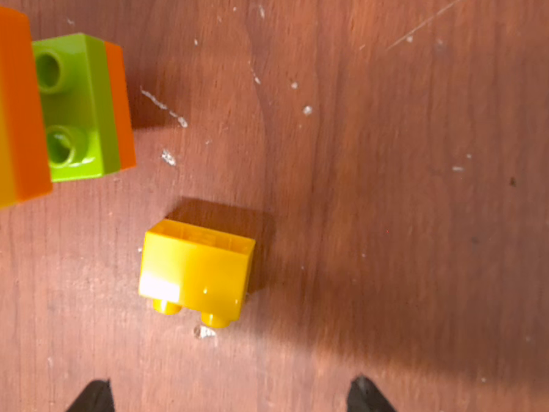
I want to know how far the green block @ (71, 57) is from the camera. Roughly 9cm.
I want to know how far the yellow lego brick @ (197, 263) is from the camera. Roughly 12cm.
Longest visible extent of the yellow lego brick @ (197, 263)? 3cm or so.
